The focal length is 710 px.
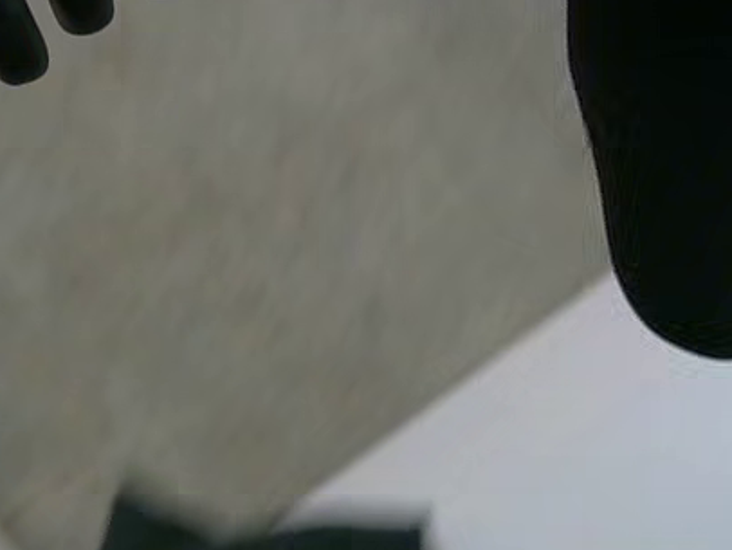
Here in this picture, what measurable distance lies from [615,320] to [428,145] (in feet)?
0.674

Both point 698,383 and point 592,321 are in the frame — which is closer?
point 698,383

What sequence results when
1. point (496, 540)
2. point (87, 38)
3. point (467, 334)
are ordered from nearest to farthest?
1. point (496, 540)
2. point (87, 38)
3. point (467, 334)

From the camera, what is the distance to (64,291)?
0.550 metres

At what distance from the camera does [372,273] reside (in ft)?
2.004

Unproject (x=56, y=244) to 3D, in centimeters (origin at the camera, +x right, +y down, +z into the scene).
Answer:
(-24.7, -2.4, 54.4)

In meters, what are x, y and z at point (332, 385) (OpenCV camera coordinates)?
(-0.030, 0.094, 0.614)

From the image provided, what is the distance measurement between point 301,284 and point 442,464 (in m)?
0.186

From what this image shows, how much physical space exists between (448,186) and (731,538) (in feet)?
1.184

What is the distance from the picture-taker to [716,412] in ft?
1.296

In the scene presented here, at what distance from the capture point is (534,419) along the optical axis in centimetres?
49.1

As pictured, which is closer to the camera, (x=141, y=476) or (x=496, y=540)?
(x=496, y=540)

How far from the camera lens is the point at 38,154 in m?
0.532

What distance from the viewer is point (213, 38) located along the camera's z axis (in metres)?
0.554

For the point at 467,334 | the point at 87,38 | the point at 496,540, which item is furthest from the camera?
the point at 467,334

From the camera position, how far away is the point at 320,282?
0.601m

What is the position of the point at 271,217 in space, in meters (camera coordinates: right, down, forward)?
(-0.079, -0.048, 0.584)

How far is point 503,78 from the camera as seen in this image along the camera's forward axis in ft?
2.032

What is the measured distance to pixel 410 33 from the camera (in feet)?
1.948

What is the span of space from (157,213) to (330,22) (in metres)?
0.213

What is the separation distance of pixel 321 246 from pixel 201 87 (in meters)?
0.164

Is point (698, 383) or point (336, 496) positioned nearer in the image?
point (698, 383)

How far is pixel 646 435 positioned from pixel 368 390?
0.261m
